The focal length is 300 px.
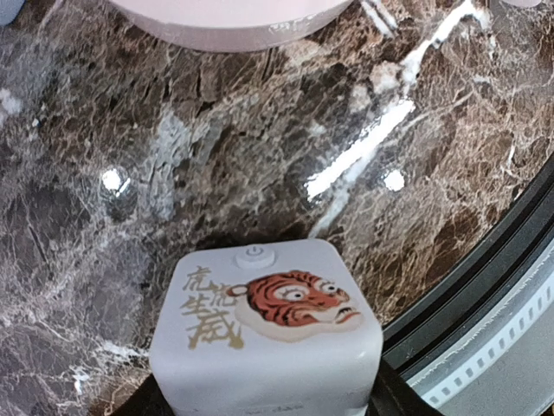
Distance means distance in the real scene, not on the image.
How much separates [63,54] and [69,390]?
18.5cm

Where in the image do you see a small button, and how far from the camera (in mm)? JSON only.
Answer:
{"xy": [254, 251], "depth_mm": 97}

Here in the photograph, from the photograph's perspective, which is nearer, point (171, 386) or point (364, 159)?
point (171, 386)

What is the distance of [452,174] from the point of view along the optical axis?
4.46 inches

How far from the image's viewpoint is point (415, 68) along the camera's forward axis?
97mm

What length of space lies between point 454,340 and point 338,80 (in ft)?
0.54

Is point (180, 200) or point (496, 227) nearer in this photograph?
point (180, 200)

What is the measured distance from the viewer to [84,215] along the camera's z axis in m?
0.10

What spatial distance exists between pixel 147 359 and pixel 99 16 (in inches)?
5.97

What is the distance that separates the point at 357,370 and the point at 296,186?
6.7 cm

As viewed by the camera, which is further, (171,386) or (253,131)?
(253,131)

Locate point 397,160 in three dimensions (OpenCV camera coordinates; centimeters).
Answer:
(5.0, -1.9, 10.9)

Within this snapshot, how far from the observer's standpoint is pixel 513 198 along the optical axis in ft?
0.40

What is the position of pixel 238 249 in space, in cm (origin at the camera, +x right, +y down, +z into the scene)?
(-1.1, 1.4, 10.2)

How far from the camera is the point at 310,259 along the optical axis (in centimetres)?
9.1

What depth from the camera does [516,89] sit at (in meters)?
0.10

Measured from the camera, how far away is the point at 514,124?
10.9 centimetres

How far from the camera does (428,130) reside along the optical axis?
10.6 centimetres
